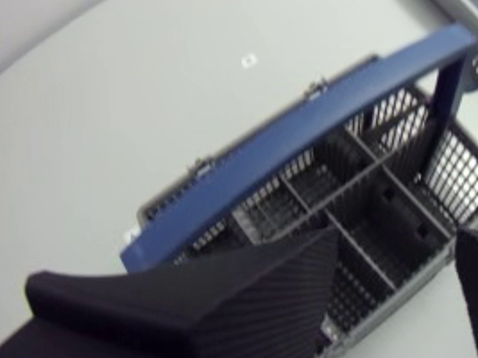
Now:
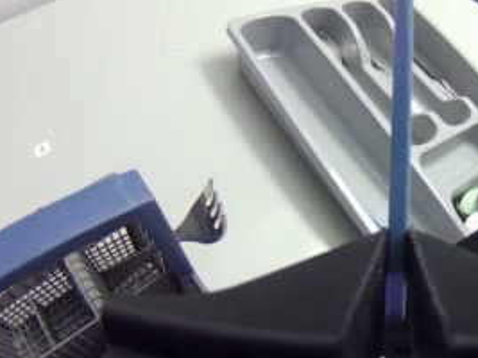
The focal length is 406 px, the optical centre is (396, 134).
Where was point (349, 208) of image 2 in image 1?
out of view
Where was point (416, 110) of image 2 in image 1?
out of view
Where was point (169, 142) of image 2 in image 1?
[372, 45]
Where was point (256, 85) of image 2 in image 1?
out of view
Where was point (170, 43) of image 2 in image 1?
out of view
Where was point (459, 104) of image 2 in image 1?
out of view
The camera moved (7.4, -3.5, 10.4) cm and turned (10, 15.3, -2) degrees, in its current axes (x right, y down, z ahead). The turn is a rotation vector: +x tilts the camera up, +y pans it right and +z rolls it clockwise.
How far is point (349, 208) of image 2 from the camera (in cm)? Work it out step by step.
In image 1: out of view, so can't triangulate
Depth by eye ~ 34.8 cm
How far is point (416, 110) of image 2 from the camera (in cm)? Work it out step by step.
In image 1: out of view, so can't triangulate
Depth by eye ~ 51.6 cm
